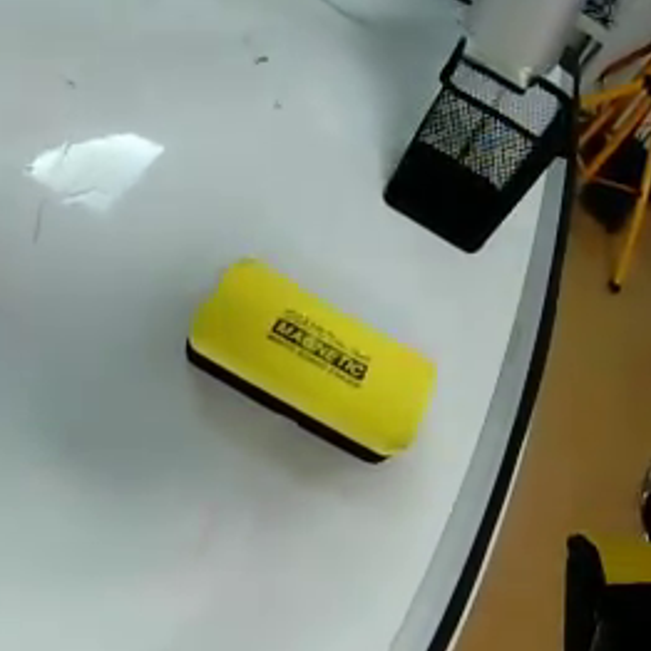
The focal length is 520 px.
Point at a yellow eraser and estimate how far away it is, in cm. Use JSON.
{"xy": [267, 339], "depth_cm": 22.6}
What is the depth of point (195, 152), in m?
0.31
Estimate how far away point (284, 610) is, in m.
0.20
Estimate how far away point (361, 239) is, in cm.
30.0
